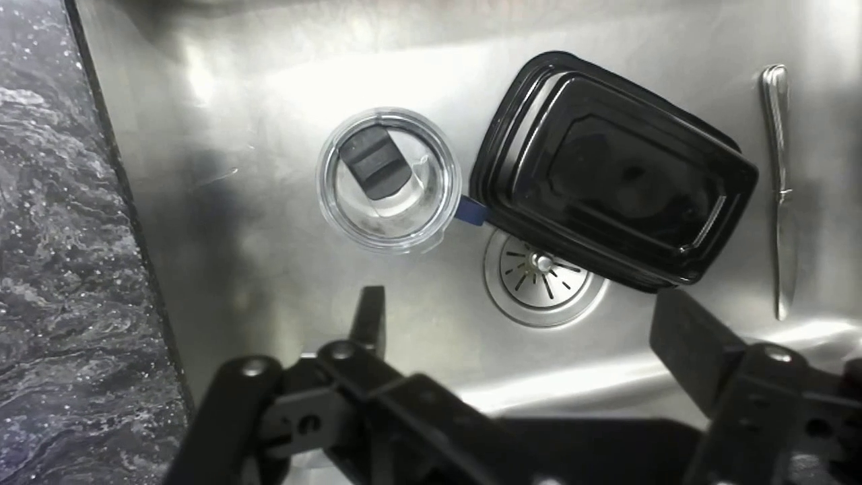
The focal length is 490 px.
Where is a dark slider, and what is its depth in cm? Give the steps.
Location: (375, 162)
Opposite edges: (356, 132), (395, 194)
Apparent size = sqrt((395 - 356)^2 + (194 - 132)^2) = 73 px
True size ≈ 4.4 cm
Depth = focal length * true size / apparent size = 490 * 4.4 / 73 = 29.5 cm
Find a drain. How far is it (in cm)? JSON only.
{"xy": [549, 283], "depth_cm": 44.6}
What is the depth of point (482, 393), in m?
0.455
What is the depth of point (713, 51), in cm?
40.7
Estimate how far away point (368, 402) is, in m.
0.095
